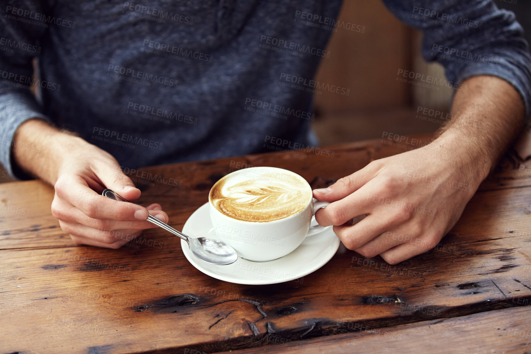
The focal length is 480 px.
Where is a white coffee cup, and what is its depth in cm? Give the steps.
Position in the image: (270, 230)
Endpoints: (214, 230), (328, 203)
Span in the image = sqrt((328 - 214)^2 + (230 - 203)^2) = 117 px
Real span: about 11.1 cm
Distance from the camera = focal length * real span / span in the image = 480 * 11.1 / 117 = 45.5 cm
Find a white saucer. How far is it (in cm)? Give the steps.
Position in the image: (261, 270)
Endpoints: (180, 246), (329, 260)
Span in the image = sqrt((329 - 180)^2 + (260 - 246)^2) = 150 px
Real span: about 14.2 cm
Distance from the camera = focal length * real span / span in the image = 480 * 14.2 / 150 = 45.4 cm
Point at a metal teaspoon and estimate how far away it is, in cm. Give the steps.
Position in the image: (195, 244)
Endpoints: (102, 192), (234, 261)
Span in the image = sqrt((234 - 102)^2 + (261 - 192)^2) = 149 px
Real span: about 14.4 cm
Distance from the camera = focal length * real span / span in the image = 480 * 14.4 / 149 = 46.4 cm
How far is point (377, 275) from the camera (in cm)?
45.0
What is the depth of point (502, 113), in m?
0.598
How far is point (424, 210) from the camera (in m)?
0.461
